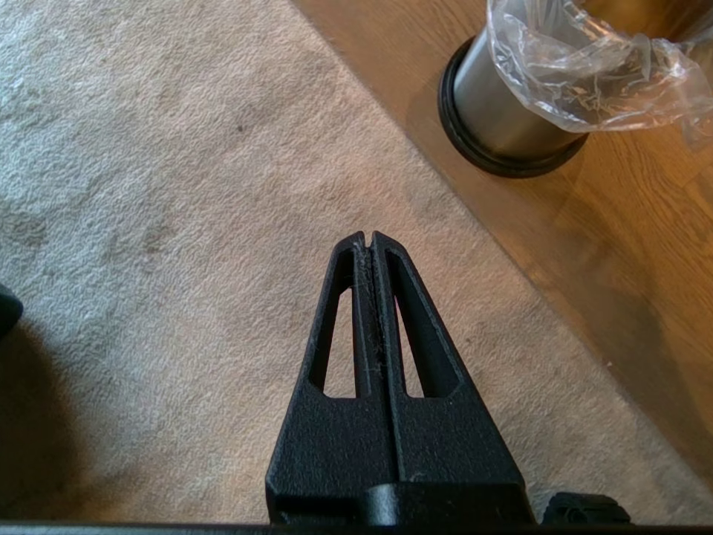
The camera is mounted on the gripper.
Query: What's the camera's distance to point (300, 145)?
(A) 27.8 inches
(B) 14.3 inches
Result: (A)
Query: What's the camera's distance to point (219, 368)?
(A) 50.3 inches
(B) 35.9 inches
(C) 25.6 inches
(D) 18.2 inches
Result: (C)
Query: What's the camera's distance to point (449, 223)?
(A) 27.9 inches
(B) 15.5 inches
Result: (A)
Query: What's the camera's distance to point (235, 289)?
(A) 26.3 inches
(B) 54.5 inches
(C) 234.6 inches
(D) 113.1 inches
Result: (A)
